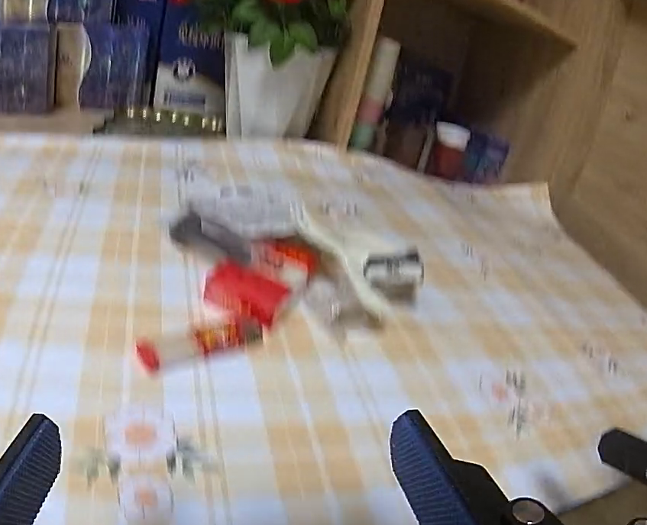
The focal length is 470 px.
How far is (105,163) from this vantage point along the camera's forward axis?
0.493m

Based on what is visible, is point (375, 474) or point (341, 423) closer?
point (375, 474)

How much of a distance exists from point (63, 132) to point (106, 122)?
0.080 metres

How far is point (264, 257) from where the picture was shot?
0.363 meters

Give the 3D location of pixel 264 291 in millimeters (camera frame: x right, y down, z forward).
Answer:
(-41, 20, 325)

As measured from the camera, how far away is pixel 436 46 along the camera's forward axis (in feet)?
3.273

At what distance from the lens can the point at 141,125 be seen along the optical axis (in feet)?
2.403

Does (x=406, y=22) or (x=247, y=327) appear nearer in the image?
(x=247, y=327)

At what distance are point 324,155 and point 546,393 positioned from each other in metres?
0.473

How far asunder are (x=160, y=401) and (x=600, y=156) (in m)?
0.926

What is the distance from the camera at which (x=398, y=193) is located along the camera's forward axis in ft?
2.206

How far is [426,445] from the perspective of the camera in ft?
0.320

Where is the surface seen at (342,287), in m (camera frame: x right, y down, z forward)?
(0.015, 0.019, 0.372)

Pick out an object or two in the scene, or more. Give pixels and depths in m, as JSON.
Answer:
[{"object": "tube", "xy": [195, 344], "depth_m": 0.282}, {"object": "red box", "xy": [249, 296], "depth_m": 0.318}]

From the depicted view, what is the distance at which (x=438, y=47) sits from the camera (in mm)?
1001

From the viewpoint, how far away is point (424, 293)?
1.444 ft

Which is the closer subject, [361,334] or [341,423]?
[341,423]

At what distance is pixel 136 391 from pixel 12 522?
0.184 m
